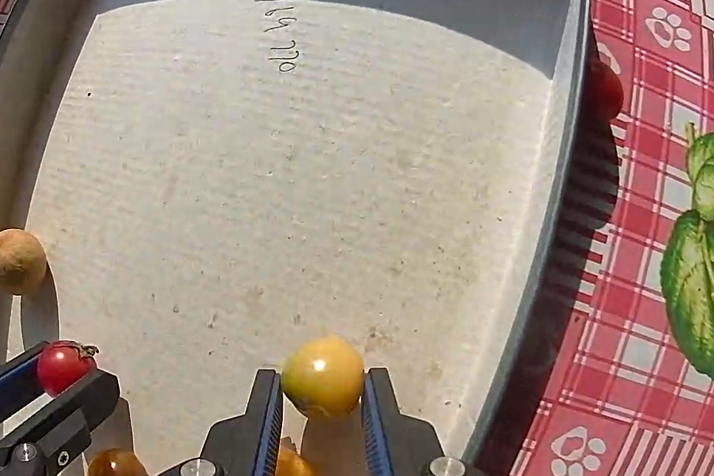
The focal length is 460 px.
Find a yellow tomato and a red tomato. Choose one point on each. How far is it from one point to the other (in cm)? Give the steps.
Yellow tomato: at (323, 377), depth ≈ 10.8 cm
Red tomato: at (604, 91), depth ≈ 10.0 cm
Gap in the image plane ≈ 10.7 cm
Depth gap = 10.8 − 10.0 = 0.8 cm
Straight-line distance = √(gap in the image plane² + depth gap²) = √(10.7² + 0.8²) = 10.7 cm
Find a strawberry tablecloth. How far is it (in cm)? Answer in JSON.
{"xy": [700, 283], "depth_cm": 10.5}
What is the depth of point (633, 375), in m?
0.110
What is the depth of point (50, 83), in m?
0.163
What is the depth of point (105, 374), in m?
0.141
